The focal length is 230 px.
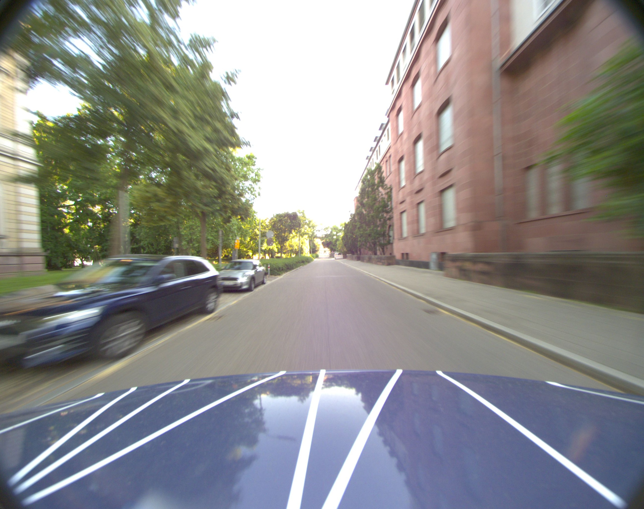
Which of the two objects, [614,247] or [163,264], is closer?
[163,264]

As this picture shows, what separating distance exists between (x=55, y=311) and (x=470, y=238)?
12.9m

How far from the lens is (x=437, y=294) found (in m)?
8.00

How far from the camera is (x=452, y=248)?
1188 centimetres

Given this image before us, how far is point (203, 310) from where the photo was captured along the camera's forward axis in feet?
19.9

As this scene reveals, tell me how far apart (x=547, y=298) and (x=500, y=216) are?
5.61 metres

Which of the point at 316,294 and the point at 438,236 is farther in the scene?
the point at 438,236

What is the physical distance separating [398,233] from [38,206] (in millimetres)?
26860

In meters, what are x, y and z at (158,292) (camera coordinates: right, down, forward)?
(-3.25, 0.70, 4.46)

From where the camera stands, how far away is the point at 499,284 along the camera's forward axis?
7.48m

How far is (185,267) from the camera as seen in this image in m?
5.58

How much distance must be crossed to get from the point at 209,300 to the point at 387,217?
2788 cm

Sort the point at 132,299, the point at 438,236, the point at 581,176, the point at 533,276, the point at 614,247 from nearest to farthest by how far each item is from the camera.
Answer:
the point at 132,299 < the point at 581,176 < the point at 533,276 < the point at 614,247 < the point at 438,236

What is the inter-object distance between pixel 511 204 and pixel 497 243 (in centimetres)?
188

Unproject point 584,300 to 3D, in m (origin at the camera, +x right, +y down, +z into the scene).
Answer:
(5.84, 0.96, 5.05)

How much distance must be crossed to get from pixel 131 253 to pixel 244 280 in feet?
160

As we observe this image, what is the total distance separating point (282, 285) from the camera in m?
12.8

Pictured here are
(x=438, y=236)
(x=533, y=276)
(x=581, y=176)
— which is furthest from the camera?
(x=438, y=236)

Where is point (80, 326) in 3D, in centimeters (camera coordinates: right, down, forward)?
(-341, 98, 317)

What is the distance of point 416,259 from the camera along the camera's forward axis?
16.6 metres

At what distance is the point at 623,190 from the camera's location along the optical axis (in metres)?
5.24

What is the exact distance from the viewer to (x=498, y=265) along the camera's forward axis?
7575mm

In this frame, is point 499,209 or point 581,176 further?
point 499,209
